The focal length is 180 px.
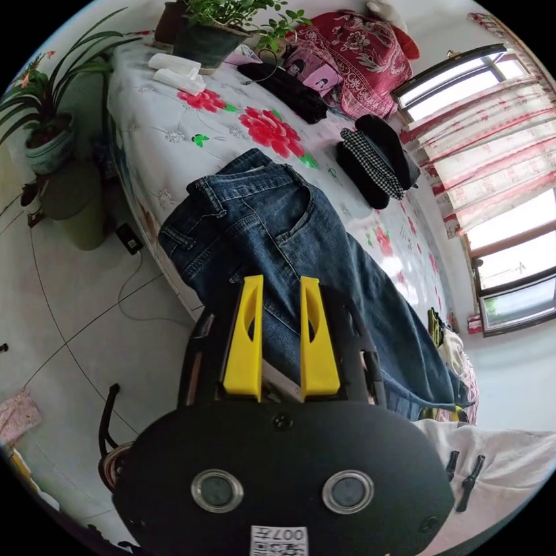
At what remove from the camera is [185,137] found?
26.4cm

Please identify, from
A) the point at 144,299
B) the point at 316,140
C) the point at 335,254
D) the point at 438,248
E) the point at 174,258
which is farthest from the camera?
the point at 438,248

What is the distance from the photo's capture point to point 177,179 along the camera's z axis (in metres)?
0.252

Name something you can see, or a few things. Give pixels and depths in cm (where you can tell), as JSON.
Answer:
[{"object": "red cushion", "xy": [357, 48]}, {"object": "dark blue jeans", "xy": [278, 219], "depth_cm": 28.5}, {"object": "flowered bed", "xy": [166, 127]}]

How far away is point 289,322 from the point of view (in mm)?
279

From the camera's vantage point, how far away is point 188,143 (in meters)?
0.266

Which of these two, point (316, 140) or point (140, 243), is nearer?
point (316, 140)

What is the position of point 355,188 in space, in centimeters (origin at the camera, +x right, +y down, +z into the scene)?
(31.4, -36.7, 65.9)

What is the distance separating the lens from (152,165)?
0.252 metres

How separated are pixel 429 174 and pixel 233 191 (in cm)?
221.8

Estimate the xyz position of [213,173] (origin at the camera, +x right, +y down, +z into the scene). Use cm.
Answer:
(-11.5, -18.2, 28.2)

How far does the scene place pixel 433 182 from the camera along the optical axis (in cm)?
136.8

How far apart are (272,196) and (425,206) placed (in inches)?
87.41

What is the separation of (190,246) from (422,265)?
146.7cm

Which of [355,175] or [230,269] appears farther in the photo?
[355,175]

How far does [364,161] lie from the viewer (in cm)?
55.9

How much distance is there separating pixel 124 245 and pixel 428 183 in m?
2.710

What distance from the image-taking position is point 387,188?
0.582 m
